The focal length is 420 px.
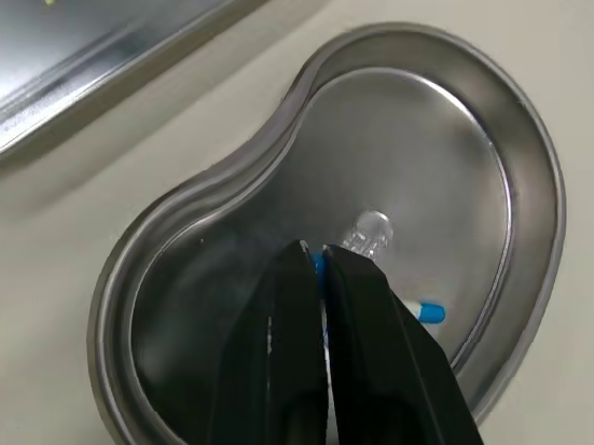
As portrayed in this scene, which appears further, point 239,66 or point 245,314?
point 239,66

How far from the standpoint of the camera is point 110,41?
137 mm

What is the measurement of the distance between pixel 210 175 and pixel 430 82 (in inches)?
3.88

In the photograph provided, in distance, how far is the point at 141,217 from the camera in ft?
0.396

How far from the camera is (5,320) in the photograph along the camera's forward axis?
11.8 cm

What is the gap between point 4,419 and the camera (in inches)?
4.41

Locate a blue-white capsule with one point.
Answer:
(318,269)

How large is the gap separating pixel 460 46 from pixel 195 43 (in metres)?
0.100

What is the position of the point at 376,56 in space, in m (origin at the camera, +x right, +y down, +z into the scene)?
(0.031, -0.064, 0.164)

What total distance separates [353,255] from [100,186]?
3.45 inches

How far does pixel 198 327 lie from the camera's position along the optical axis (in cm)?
12.7

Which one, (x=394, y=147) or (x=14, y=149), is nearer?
(x=14, y=149)

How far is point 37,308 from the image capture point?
0.120 m

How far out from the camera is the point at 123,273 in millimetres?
115

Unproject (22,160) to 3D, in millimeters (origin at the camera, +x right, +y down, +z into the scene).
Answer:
(-85, -19, 126)

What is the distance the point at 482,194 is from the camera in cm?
16.5

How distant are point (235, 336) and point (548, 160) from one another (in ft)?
0.470

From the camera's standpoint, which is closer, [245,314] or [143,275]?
[245,314]
